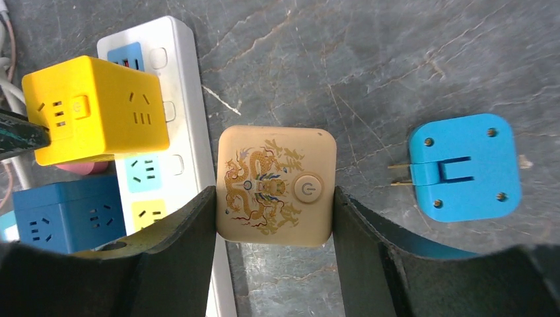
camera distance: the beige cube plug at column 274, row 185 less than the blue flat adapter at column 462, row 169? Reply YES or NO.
YES
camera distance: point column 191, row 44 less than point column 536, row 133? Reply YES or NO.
NO
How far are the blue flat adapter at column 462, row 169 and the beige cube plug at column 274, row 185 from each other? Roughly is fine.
Approximately 0.12 m.
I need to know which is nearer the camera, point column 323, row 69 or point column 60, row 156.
Point column 60, row 156 is nearer the lens.
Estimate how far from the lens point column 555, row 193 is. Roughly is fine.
It's 0.18 m away.
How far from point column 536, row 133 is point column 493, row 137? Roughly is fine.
That's roughly 0.03 m.
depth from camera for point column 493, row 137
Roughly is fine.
Roughly 0.17 m from the viewpoint.
